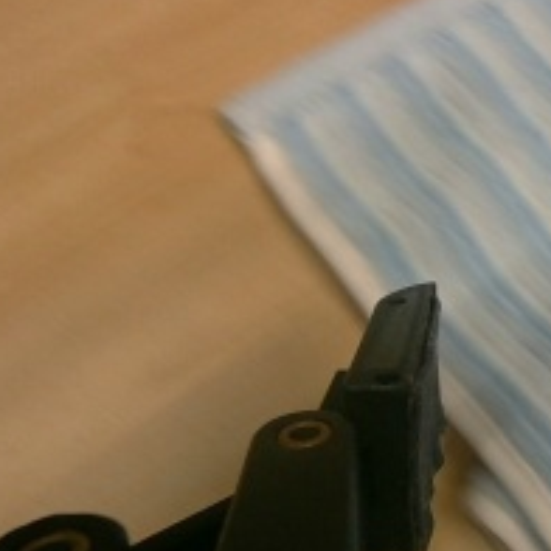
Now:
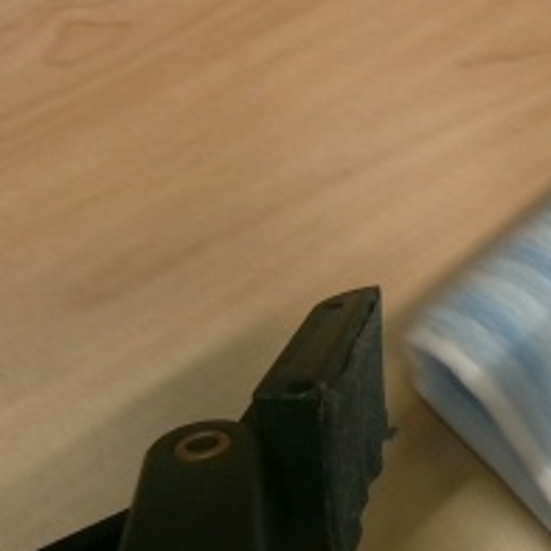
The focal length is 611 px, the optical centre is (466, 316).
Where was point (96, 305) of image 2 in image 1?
[174, 378]
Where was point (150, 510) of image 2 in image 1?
on the gripper
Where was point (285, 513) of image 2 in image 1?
on the gripper
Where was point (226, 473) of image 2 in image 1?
on the gripper
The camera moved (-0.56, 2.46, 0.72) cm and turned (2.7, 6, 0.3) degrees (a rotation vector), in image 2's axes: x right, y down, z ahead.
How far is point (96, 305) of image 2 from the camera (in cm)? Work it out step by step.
Same point in image 1: (174, 378)
Lens distortion: small
Corrected for the turn = (174, 378) rotated by (-2.7, -6, -0.3) degrees = (89, 414)
Shift in y = 414 - 305 = 109 px
Pixels from centre = 414 - 316 = 98 px
Depth = (focal length · move down - pixels from centre · move ahead) / shift = (611 · 2.46 - 98 · 0.72) / 109 = (1503.06 - 70.56) / 109 = 1432.5 / 109 = 13.1 cm
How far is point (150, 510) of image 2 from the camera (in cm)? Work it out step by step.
Same point in image 1: it moves with the camera, so can't triangulate
Estimated depth ≈ 5.9 cm
